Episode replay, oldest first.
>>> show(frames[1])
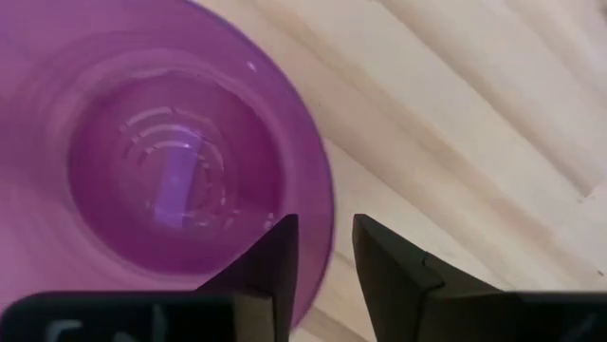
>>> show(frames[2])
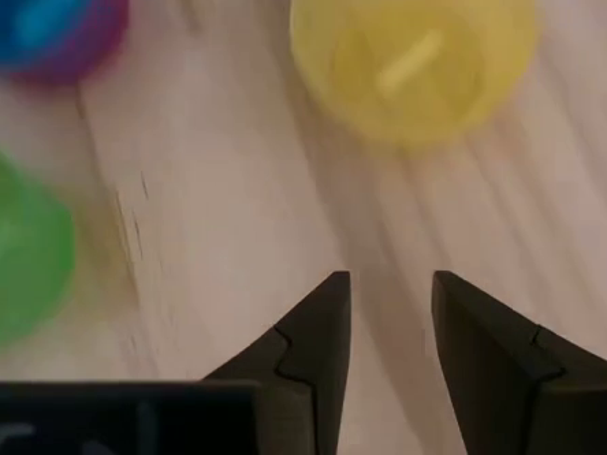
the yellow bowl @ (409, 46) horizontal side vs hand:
right
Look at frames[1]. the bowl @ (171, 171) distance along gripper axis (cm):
2.1
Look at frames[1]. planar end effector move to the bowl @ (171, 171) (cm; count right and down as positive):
-6.3, -1.3
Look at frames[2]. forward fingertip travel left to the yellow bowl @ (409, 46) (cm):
18.7
